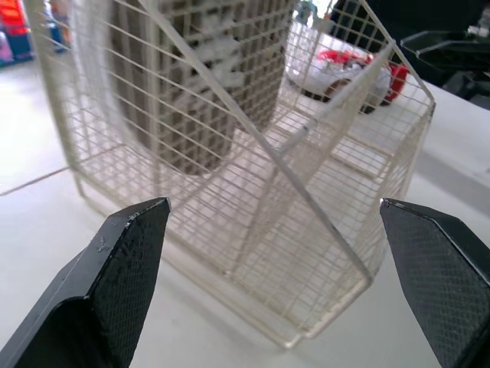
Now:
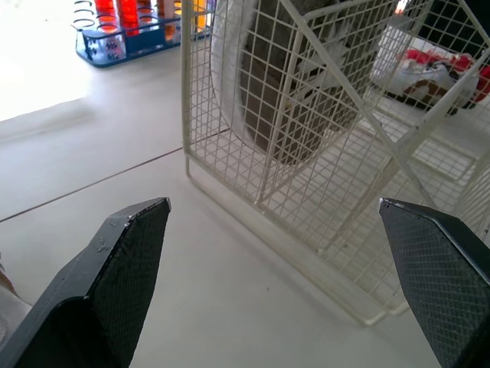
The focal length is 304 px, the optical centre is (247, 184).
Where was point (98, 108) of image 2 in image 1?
out of view
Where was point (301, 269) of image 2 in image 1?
[207, 296]
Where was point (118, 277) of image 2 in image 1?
on the gripper
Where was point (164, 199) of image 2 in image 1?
on the gripper
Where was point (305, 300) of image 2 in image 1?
[211, 332]
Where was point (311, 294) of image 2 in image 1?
[217, 325]
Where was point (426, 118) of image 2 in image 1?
[313, 121]
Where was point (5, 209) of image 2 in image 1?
out of view
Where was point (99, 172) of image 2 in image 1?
out of view
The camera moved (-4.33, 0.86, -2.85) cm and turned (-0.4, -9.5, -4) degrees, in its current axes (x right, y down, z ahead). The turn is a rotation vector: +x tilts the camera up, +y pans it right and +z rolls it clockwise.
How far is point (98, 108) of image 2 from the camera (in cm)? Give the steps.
Match in image 1: out of view, so can't triangulate
Estimated depth ~ 37.0 cm
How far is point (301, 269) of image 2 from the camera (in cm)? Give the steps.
Match in image 1: (207, 296)
Lens distortion: small
With the camera's turn undone = (207, 296) rotated by (0.4, 9.5, 4) degrees = (250, 291)
Shift in x = 250 - 301 = -51 px
Pixels from centre = 250 - 247 = 3 px
Depth = (focal length * move right - pixels from centre * move ahead) / shift = (304 * (-4.33) - 3 * (-2.85)) / (-51) = (-1316.32 - (-8.55)) / (-51) = -1307.77 / (-51) = 25.6 cm
